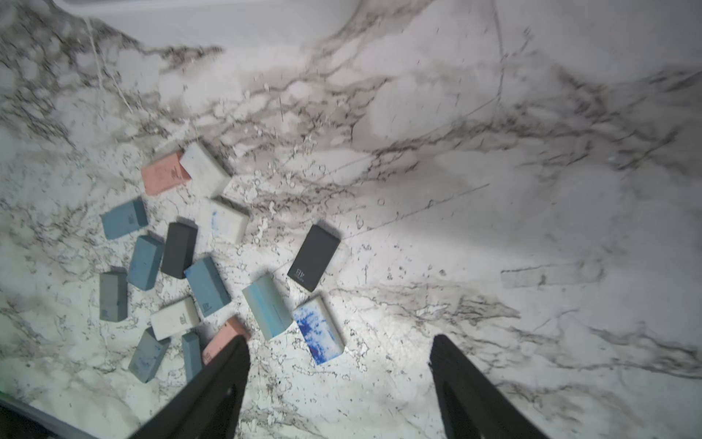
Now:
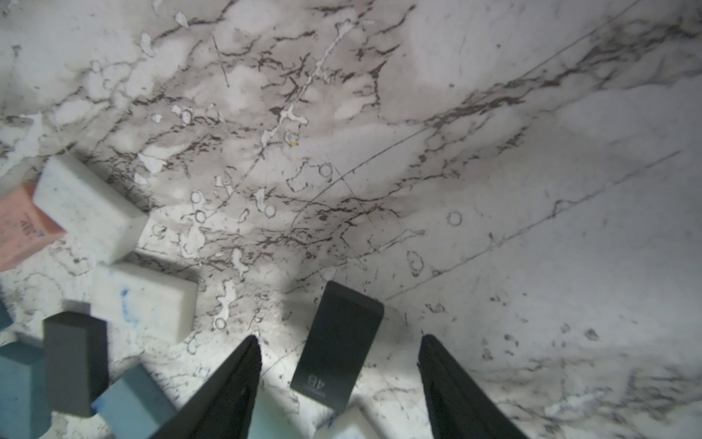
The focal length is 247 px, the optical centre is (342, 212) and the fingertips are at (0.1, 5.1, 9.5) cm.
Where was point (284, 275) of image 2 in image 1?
[294, 219]
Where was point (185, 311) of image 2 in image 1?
[241, 229]
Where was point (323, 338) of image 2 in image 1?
[307, 250]
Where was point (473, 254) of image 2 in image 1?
[388, 221]
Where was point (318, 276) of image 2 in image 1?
[310, 221]
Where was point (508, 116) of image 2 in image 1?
[411, 155]
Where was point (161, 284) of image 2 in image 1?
[233, 211]
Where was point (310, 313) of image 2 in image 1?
[303, 239]
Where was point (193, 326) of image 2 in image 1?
[242, 240]
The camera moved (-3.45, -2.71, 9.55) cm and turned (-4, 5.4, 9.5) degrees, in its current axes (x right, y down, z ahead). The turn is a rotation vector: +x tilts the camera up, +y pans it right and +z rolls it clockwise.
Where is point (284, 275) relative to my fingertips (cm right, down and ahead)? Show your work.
Same point in image 1: (294, 219)
Lens distortion: small
Corrected for the turn = (294, 219) rotated by (4, -5.4, -9.5) degrees = (270, 212)
Disparity in y = 212 - 275 = -63 px
Pixels from centre = 212 - 212 = 0 px
Depth = (focal length * move down - pixels from centre * move ahead) / disparity = (247 * (-2.71) - 0 * 9.55) / (-63) = (-669.37 - 0) / (-63) = -669.37 / (-63) = 10.6 cm
Right of the camera: about -2.5 cm
Down from the camera: about 2.5 cm
Offset = (right, down, depth) - fingertips = (-2.5, 2.5, 10.6) - (0.1, 5.1, 9.5) = (-2.6, -2.6, 1.1) cm
Between the fingers? no
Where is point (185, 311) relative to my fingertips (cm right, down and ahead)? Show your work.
Same point in image 1: (241, 229)
Lens distortion: small
Corrected for the turn = (241, 229) rotated by (4, -5.4, -9.5) degrees = (216, 231)
Disparity in y = 231 - 311 = -80 px
Pixels from centre = 231 - 212 = 19 px
Depth = (focal length * move down - pixels from centre * move ahead) / disparity = (247 * (-2.71) - 19 * 9.55) / (-80) = (-669.37 - 181.45) / (-80) = -850.82 / (-80) = 10.6 cm
Right of the camera: about -6.7 cm
Down from the camera: about 4.0 cm
Offset = (right, down, depth) - fingertips = (-6.7, 4.0, 10.6) - (0.1, 5.1, 9.5) = (-6.8, -1.1, 1.1) cm
Between the fingers? no
